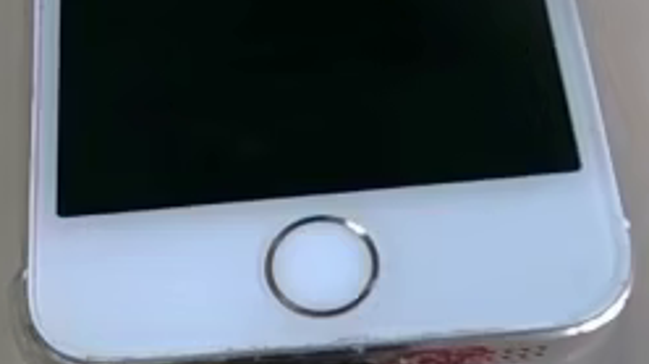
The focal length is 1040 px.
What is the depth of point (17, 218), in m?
0.115
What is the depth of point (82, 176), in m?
0.107
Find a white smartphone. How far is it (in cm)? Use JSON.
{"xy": [323, 150], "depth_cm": 10.5}
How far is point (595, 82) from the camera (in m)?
0.107
